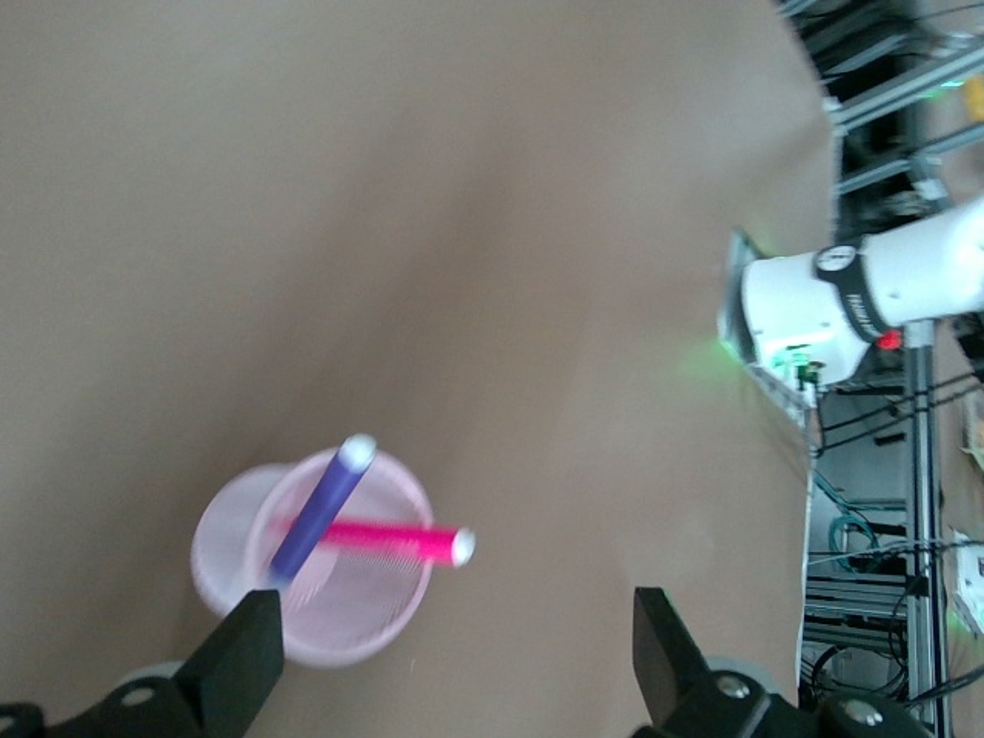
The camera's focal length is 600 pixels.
**Question:** please estimate depth for the holder at (x=231, y=531)
No need to be exact.
**Answer:** 0.31 m.

**Question:** Relative to the gripper, how far over to the left or right is the blue-purple pen at (x=320, y=512)? No need to be exact.
**Answer:** 0.06 m left.

**Question:** How far does the TCP still need to travel forward to reach the level of the blue-purple pen at (x=320, y=512)? No need to be exact.
**Answer:** 0.07 m.

**Question:** What direction, left or right, puts the gripper in line with the holder at (x=231, y=531)?
**Answer:** Left.

